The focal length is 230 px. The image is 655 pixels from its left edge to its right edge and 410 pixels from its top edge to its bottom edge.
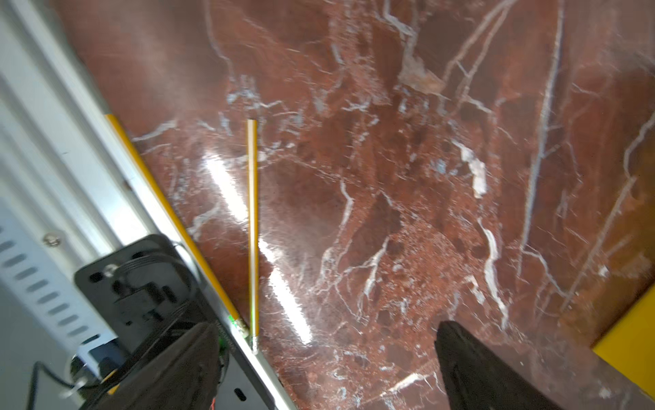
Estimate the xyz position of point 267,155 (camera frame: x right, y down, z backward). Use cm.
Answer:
(-4.4, -3.4, -17.2)

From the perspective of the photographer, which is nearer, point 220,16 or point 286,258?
point 220,16

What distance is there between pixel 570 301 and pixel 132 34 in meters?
0.442

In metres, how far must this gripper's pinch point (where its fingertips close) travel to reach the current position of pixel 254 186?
0.116

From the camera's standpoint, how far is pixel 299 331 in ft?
0.699

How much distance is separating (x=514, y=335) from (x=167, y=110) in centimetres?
37.6

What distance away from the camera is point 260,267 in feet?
0.634

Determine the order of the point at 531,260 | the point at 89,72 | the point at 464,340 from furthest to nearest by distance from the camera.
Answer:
the point at 531,260 > the point at 89,72 > the point at 464,340

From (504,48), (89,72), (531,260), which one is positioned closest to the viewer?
(89,72)

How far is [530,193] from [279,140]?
0.735 feet

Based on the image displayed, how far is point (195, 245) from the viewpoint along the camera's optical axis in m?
0.182

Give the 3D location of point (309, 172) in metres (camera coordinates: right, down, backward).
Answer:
(-0.012, -0.023, -0.179)

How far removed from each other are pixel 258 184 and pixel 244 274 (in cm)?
7.3

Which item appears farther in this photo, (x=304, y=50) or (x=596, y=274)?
(x=596, y=274)

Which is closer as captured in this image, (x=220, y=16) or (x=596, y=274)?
(x=220, y=16)

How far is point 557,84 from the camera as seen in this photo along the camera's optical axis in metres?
0.185

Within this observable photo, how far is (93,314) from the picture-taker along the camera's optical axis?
161mm

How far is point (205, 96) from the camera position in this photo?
15.8 centimetres

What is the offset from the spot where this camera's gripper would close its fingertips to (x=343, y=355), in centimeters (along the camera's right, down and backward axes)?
(1.7, 8.9, -13.0)

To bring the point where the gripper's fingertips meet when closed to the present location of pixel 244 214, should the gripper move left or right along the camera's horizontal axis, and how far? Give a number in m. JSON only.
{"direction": "left", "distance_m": 0.064}

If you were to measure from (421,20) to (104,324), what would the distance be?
304 millimetres

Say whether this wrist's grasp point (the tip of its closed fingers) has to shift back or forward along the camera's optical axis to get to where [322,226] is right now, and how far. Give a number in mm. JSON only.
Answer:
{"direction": "forward", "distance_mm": 96}

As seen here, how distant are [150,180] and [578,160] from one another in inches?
13.96

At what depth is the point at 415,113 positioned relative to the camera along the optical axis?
0.178 m

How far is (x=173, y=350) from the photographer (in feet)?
0.250

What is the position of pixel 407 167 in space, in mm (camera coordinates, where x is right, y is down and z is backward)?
(67, -27, -187)

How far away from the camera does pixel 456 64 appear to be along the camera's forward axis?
17.2 cm
